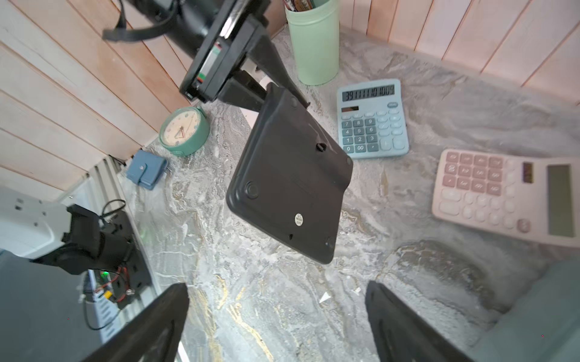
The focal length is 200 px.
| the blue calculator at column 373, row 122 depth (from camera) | 15.4 inches |
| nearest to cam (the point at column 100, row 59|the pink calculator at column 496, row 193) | the pink calculator at column 496, row 193 |
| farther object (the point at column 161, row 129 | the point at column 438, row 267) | the point at column 161, row 129 |
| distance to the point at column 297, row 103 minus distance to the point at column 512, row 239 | -4.1 inches |
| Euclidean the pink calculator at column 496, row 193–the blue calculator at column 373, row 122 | 8.0 inches |
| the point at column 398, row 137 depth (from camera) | 14.6 inches |
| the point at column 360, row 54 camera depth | 19.9 inches |
